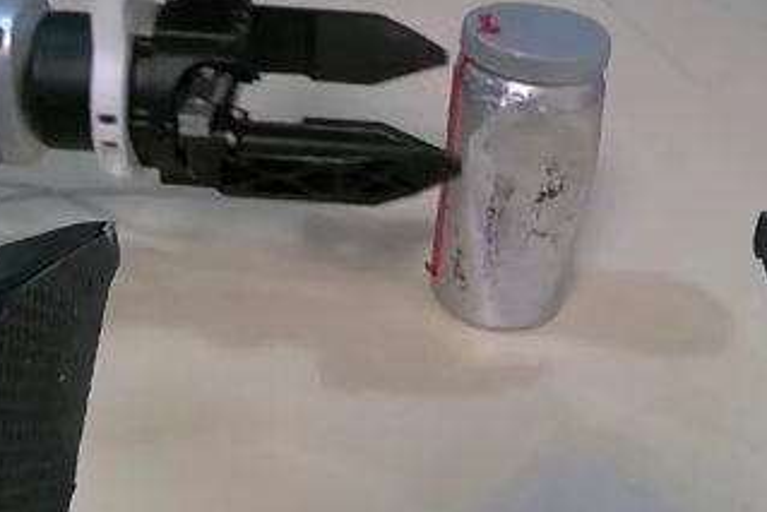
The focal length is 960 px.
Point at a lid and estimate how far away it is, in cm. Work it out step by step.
Position in the image: (515, 39)
Edge pixels: (461, 34), (609, 53)
Apparent span = √((609 − 461)² + (53 − 34)²) = 149 px
Actual span ≈ 5.0 cm
Distance from the camera = focal length × actual span / apparent span = 960 × 5.0 / 149 = 32.2 cm
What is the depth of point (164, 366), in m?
0.331
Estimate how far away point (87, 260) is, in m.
0.096
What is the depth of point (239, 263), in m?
0.386
